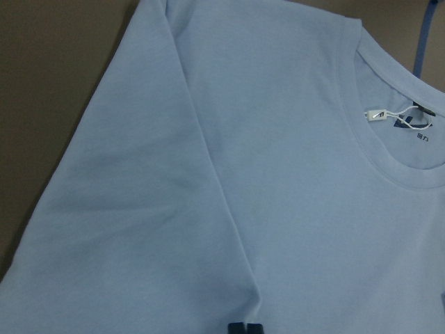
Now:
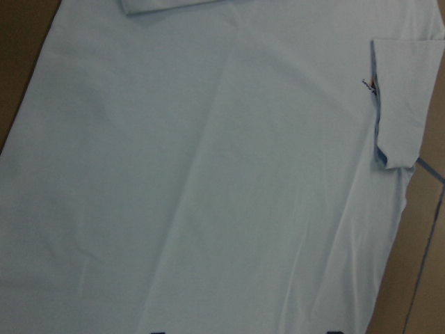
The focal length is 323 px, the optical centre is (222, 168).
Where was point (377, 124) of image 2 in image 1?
out of view
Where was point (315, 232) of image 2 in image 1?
out of view
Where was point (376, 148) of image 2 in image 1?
out of view
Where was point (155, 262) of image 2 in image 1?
out of view
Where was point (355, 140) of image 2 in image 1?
out of view
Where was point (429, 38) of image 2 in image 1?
out of view
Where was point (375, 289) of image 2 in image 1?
out of view
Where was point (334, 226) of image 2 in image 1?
out of view
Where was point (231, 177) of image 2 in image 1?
out of view
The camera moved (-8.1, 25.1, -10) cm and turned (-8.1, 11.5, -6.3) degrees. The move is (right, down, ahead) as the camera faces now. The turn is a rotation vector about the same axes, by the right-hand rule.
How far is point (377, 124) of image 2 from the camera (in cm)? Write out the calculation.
Same point in image 1: out of view, so can't triangulate
Depth by eye ≈ 44.9 cm
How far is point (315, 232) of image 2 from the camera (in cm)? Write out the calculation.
Same point in image 1: out of view, so can't triangulate
Depth by eye ≈ 40.3 cm
